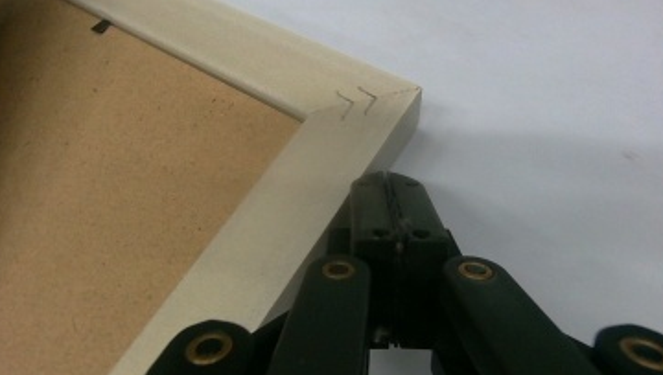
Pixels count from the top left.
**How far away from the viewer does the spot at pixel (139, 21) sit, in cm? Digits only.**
16.8

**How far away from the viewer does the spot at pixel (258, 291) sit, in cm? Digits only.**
9.2

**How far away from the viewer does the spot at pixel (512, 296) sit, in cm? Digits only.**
6.3

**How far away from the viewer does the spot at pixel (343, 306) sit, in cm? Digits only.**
6.3

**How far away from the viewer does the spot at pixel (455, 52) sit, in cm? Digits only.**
14.1

